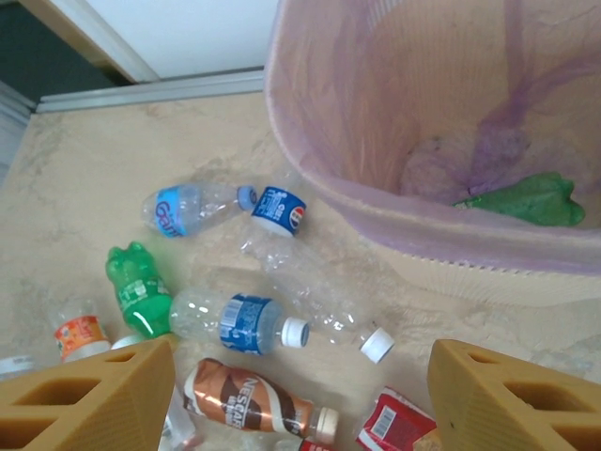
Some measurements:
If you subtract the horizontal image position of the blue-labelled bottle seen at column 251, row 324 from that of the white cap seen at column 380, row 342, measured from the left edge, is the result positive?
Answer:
yes
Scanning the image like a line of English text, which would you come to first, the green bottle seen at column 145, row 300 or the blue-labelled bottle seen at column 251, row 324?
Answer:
the green bottle
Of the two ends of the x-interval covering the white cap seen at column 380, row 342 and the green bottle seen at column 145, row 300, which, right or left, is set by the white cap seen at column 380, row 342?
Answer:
right
